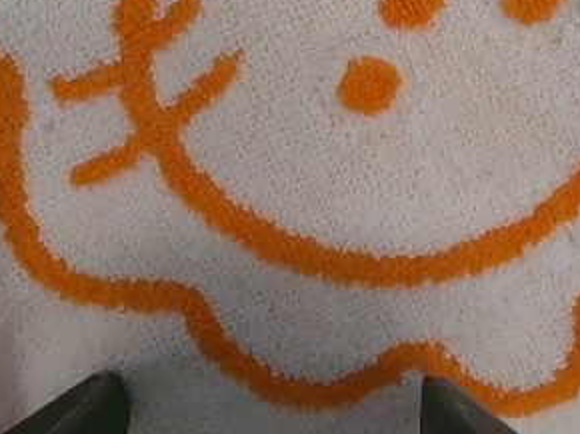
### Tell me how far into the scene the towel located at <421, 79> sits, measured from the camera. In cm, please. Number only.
14.2

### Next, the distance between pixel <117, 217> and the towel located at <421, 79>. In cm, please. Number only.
6.1

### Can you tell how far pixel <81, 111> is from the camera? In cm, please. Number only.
13.9

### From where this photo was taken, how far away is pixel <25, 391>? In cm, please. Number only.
14.9

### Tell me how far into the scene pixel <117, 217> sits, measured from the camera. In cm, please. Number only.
14.4

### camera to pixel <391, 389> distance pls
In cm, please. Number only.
15.3

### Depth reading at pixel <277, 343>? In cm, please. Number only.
15.0

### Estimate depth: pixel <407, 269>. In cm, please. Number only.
14.8

